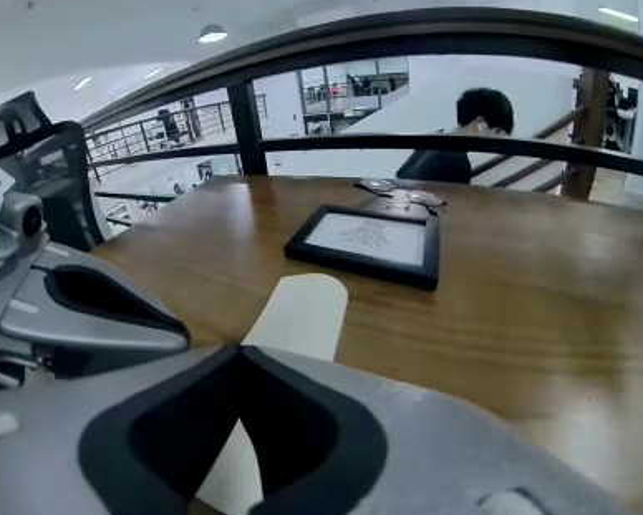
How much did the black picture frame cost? Can't tell from the photo.
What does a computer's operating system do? It manages the computer's hardware and lets other programs run on it.
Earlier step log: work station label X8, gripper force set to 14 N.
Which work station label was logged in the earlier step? X8
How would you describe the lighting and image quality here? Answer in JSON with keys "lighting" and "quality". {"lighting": "bright indoor lighting with reflections on the tabletop", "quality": "somewhat soft, with wide-angle distortion"}
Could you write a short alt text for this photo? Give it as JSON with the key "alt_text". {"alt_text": "Robot gripper holding a flat, pale, round-ended object over a wooden table with a black picture frame and a pair of glasses, with railings and a dark-haired person behind"}
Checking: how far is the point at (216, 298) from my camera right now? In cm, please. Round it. 22 cm or so.
